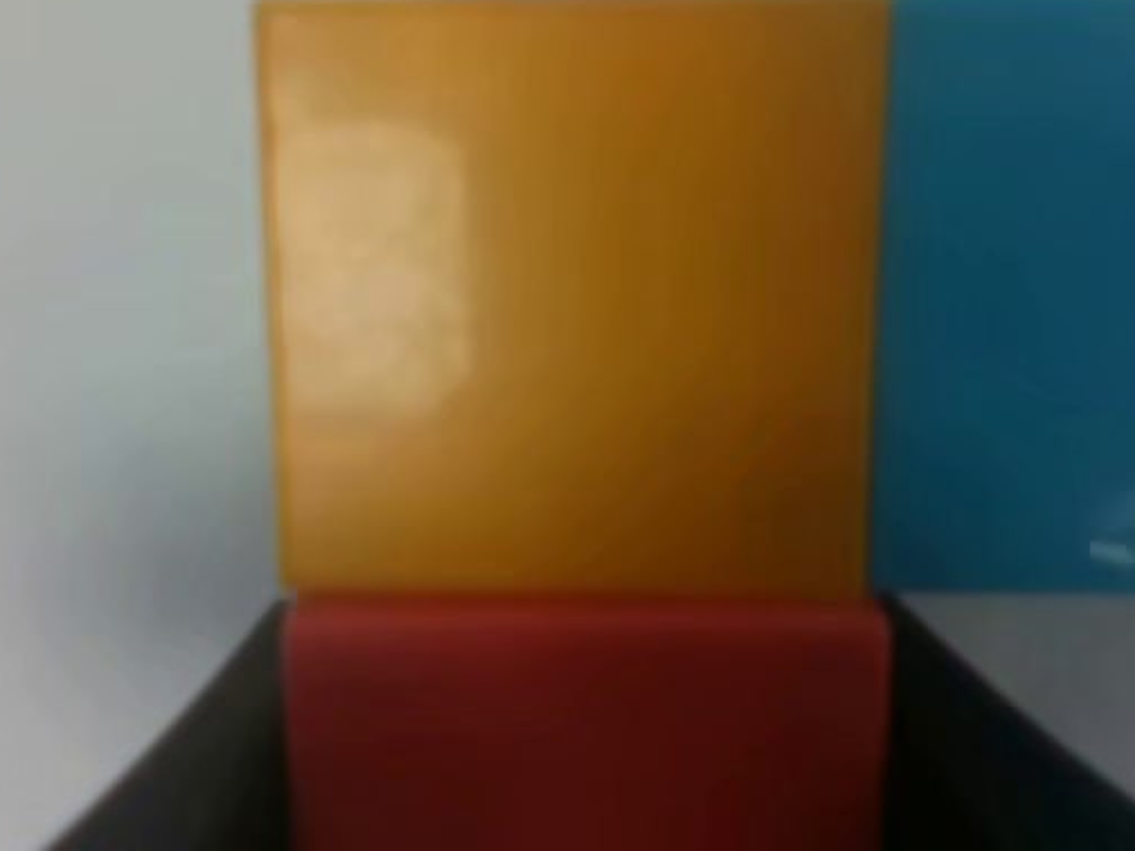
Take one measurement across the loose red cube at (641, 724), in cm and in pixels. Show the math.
Actual span ~ 4.8 cm
Edges: (287, 724), (886, 724)
Span in pixels = 886 - 287 = 599 px
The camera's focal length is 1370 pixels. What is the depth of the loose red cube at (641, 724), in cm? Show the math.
Depth = focal length * actual span / span in pixels = 1370 * 4.8 / 599 = 11.0 cm
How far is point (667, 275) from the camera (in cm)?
10.8
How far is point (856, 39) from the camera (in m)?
0.105
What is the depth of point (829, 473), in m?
0.110
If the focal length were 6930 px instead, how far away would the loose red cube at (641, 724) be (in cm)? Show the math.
Depth = focal length * actual span / span in pixels = 6930 * 4.8 / 599 = 55.5 cm
